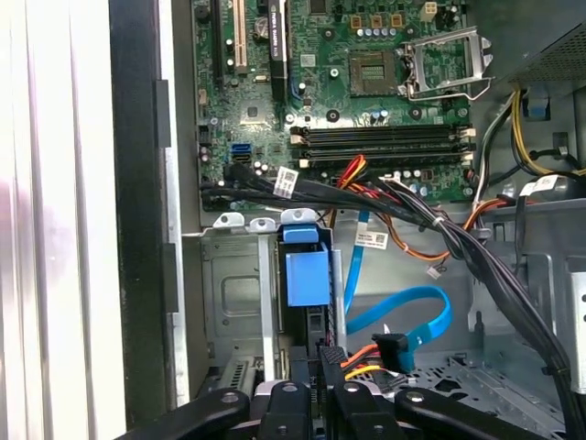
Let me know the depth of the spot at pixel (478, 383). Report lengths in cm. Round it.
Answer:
29 cm
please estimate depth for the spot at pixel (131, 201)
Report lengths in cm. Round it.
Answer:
16 cm
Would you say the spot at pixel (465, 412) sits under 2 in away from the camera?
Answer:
No
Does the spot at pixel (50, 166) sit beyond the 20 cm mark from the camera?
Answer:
Yes
